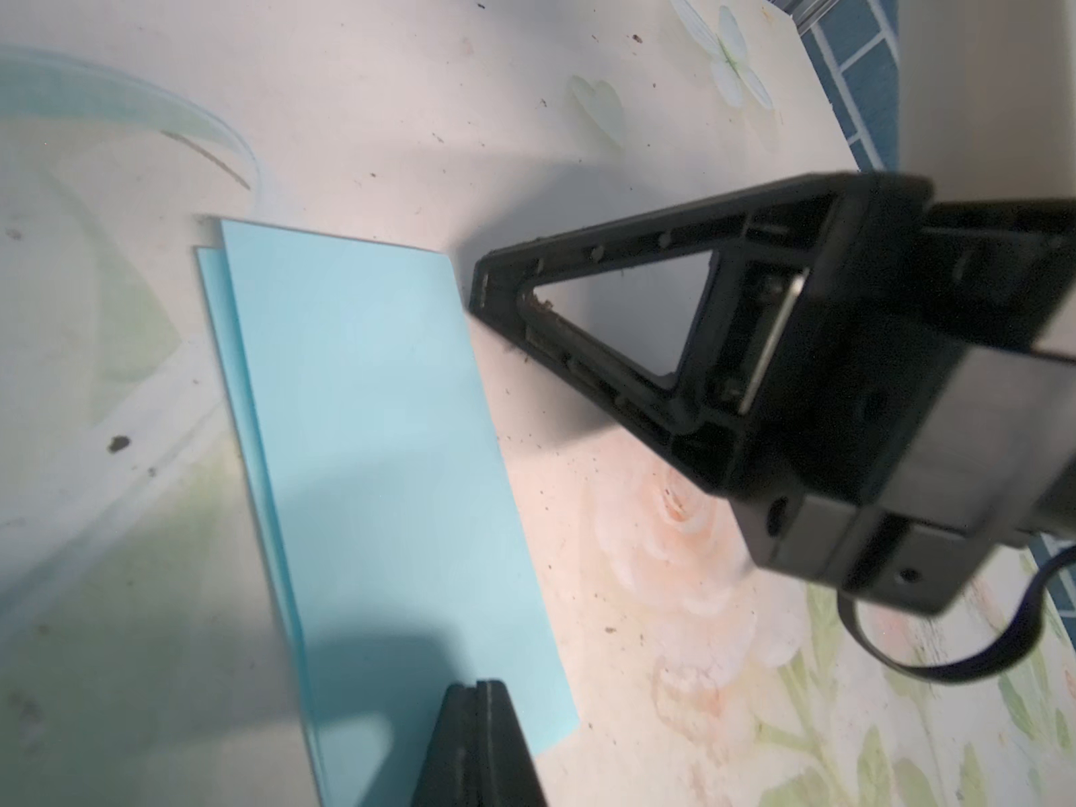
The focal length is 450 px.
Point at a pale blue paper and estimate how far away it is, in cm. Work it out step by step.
Position in the image: (408, 564)
Edges: (276, 521), (504, 469)
Apparent span = √((504 - 276)² + (521 - 469)²) = 234 px
Physical span ≈ 5.6 cm
Distance = focal length × physical span / apparent span = 450 × 5.6 / 234 = 10.8 cm
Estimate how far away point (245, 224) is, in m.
0.102
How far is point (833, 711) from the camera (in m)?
0.178
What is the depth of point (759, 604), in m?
0.169
